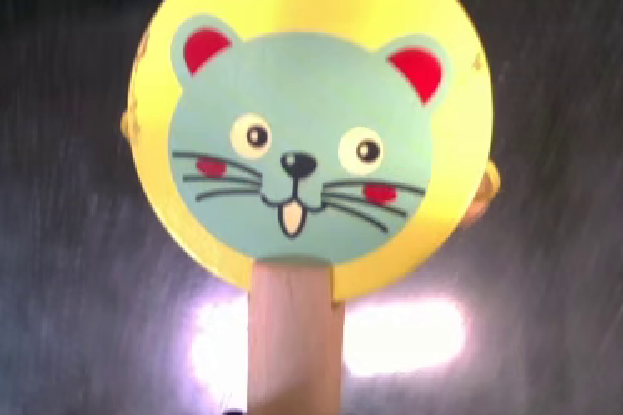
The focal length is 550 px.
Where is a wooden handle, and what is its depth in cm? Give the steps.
Location: (295, 317)
Edges: (249, 406), (339, 410)
Apparent size = √((339 − 249)² + (410 − 406)²) = 90 px
Actual size ≈ 1.3 cm
Depth = focal length × actual size ÷ apparent size = 550 × 1.3 ÷ 90 = 7.9 cm
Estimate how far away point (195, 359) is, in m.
0.23
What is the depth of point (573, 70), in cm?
21.4
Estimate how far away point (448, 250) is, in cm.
22.5
